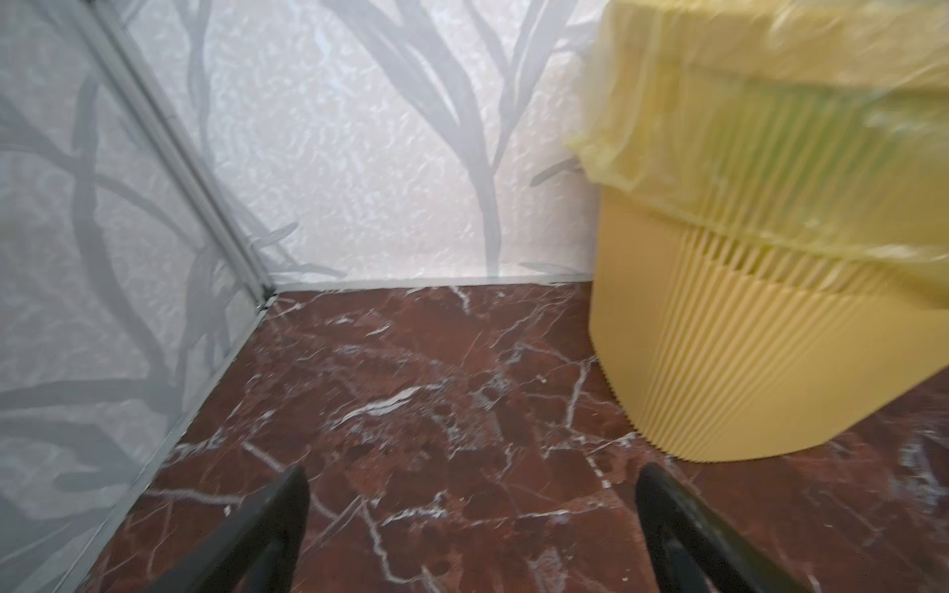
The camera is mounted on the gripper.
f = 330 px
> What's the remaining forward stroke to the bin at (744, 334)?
3.8 in
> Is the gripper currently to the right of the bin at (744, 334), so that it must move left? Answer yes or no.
no
